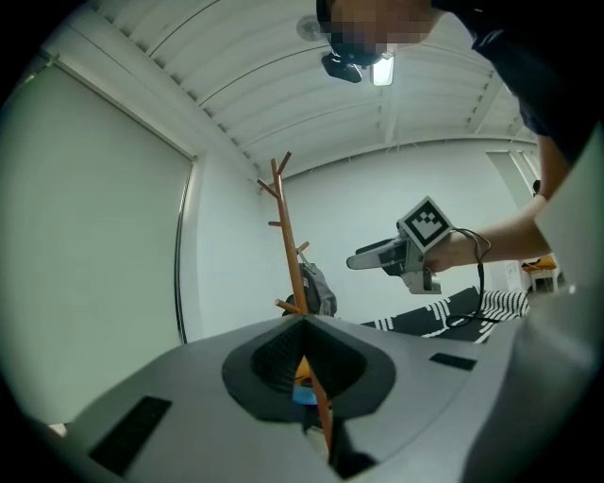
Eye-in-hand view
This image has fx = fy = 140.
What distance is the stand at pixel (287, 244) from the camera at in m? Reply in plain English.
Answer:
The picture puts the stand at pixel (287, 244) at a depth of 0.4 m.
Estimate how far from the lens the spot at pixel (204, 198) is. [m] Reply in plain English.
Answer:
From where the picture was taken, the spot at pixel (204, 198) is about 1.0 m away.
Checking: how far is the spot at pixel (204, 198) from the stand at pixel (287, 244) in m? Reply in plain English.
Answer:
The 3D distance between the spot at pixel (204, 198) and the stand at pixel (287, 244) comes to 1.0 m.
Please estimate how far the spot at pixel (406, 165) lies from the spot at pixel (418, 298). [m] Reply in plain English.
Answer:
The real-world distance between the spot at pixel (406, 165) and the spot at pixel (418, 298) is approximately 1.8 m.
How far away from the viewer does the spot at pixel (200, 143) sit in m? Reply in plain English.
Answer:
The spot at pixel (200, 143) has a depth from the camera of 1.1 m.
